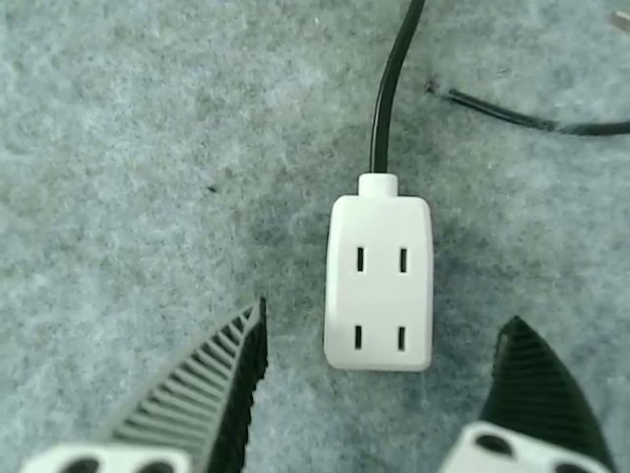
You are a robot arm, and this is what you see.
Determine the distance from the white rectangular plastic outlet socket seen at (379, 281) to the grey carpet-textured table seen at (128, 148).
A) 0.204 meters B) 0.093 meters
B
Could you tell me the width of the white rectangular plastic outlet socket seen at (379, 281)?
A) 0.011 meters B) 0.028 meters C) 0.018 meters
B
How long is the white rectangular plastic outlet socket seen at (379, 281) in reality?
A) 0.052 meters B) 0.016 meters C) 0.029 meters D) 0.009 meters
A
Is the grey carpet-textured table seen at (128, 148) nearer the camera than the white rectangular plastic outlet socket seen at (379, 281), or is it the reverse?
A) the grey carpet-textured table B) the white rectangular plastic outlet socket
B
